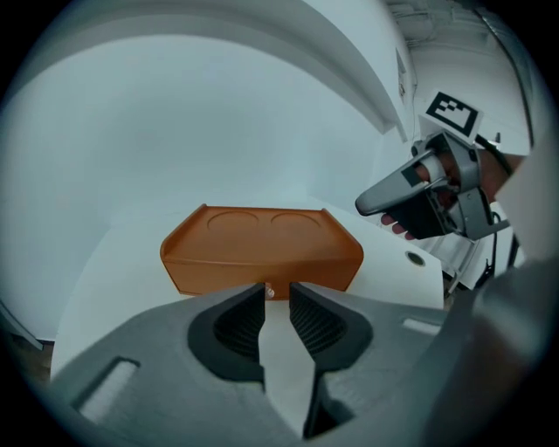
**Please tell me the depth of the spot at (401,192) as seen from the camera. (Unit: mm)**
About 95 mm.

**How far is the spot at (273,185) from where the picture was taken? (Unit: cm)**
About 51.4 cm.

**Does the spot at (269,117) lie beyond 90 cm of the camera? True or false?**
False.

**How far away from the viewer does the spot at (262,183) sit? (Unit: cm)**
About 48.2 cm.

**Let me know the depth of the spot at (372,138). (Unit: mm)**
About 785 mm.

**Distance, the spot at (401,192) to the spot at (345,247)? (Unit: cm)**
About 9.2 cm.

